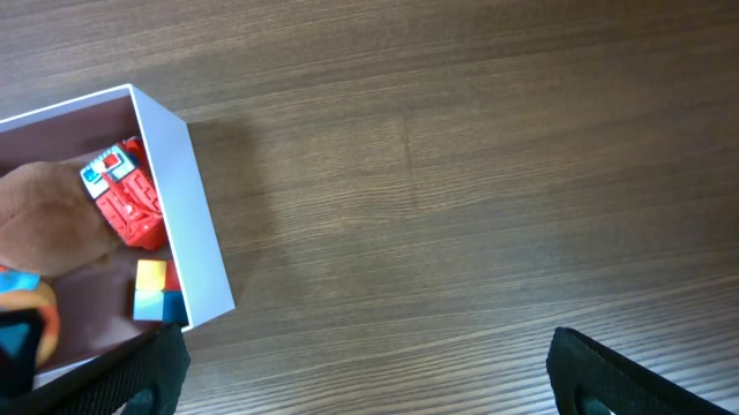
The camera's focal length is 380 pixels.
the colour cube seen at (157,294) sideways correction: 17.1 cm to the left
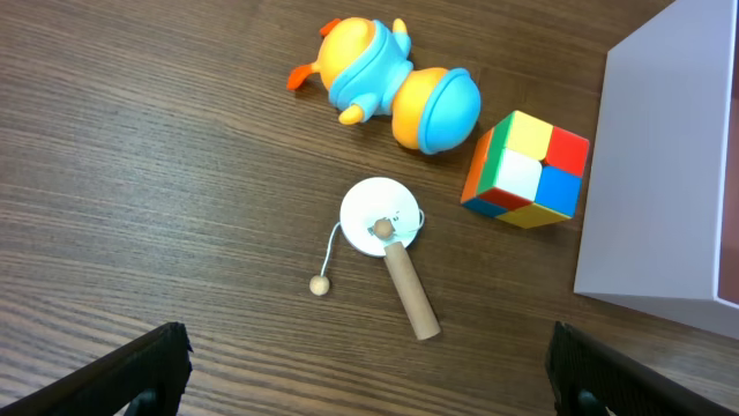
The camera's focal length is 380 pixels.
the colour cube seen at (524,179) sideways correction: 8.6 cm to the right
